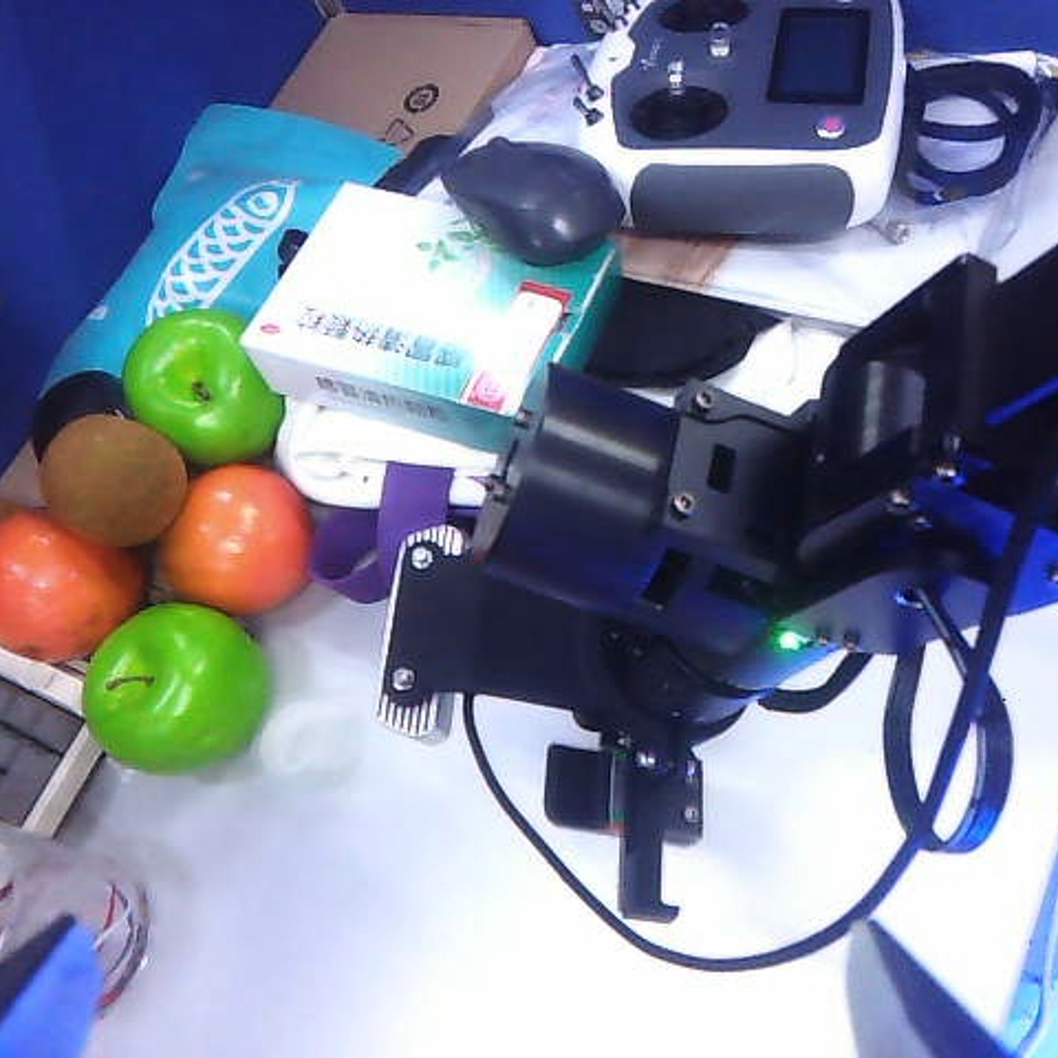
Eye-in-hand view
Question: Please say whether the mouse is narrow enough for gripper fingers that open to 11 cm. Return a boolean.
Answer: true

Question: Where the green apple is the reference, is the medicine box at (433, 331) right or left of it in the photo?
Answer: right

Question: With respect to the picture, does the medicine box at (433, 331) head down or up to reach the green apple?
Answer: down

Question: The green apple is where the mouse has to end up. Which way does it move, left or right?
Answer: left

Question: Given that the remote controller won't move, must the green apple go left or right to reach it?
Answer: right

